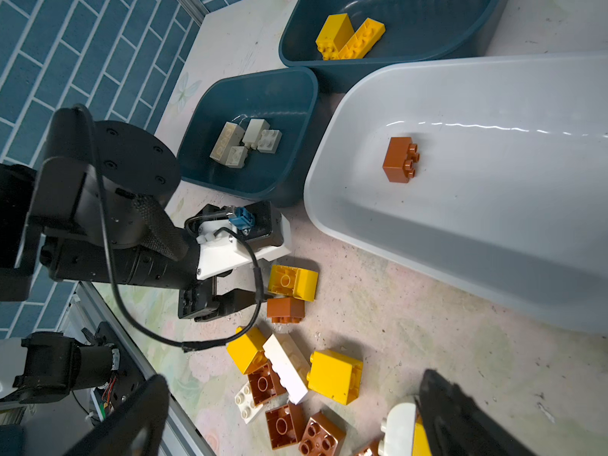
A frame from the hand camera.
Q: Which is further into the scene, point (27, 96) or point (444, 264)?
A: point (27, 96)
Q: Which is further into the scene, point (144, 87) or point (448, 400)?
A: point (144, 87)
Q: Which is further into the scene, point (182, 311) or point (352, 300)?
A: point (352, 300)
Q: Point (506, 156) is how far from the camera? Use inches.
A: 9.5 in
Q: How far is it from point (182, 311) over to point (144, 87)? Use inches.
A: 25.8 in
Q: If I drew a straight line from point (444, 264) to point (448, 400), how long would it be? Use inches.
A: 7.3 in
